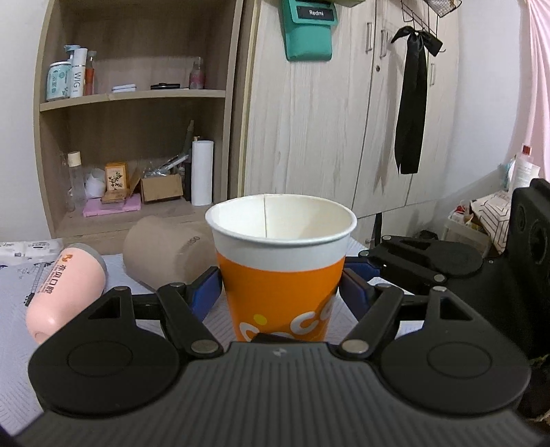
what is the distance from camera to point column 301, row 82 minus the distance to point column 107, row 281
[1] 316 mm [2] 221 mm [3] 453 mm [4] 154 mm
1
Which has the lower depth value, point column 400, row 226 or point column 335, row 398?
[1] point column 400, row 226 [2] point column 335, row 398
2
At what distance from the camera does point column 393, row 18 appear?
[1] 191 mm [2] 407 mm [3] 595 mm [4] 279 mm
3
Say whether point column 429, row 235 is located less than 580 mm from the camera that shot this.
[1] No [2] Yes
1
